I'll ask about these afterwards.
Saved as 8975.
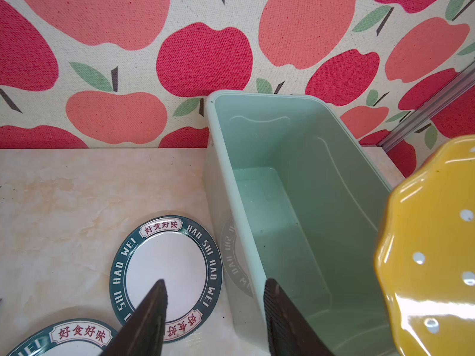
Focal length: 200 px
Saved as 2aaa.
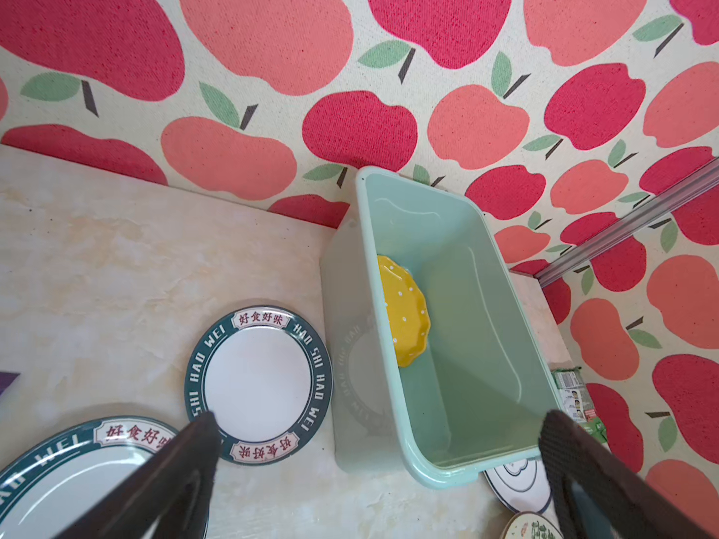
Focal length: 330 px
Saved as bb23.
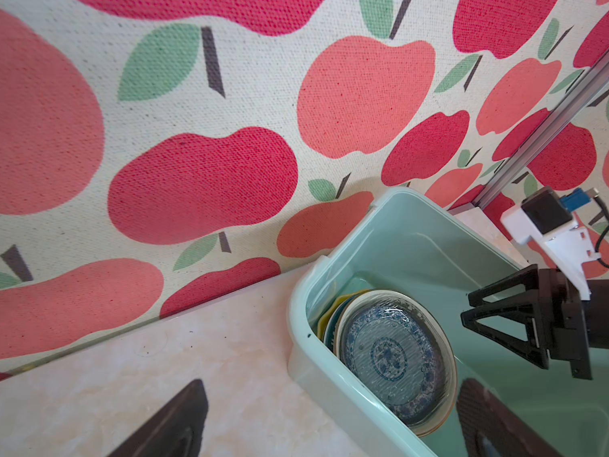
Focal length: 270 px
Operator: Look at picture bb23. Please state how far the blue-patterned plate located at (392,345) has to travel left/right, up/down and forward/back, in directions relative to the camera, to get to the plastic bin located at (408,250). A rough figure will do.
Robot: right: 3 centimetres / up: 13 centimetres / forward: 2 centimetres
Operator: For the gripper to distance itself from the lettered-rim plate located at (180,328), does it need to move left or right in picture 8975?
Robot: right
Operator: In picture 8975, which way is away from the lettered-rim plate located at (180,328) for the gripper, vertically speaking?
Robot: up
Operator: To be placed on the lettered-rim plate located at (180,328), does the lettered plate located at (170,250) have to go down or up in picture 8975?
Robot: down
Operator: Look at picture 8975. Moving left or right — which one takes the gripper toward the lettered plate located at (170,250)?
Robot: left
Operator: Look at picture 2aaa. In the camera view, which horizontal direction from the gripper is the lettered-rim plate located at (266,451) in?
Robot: left
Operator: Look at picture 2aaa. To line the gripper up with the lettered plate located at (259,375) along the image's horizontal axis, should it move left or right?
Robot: left
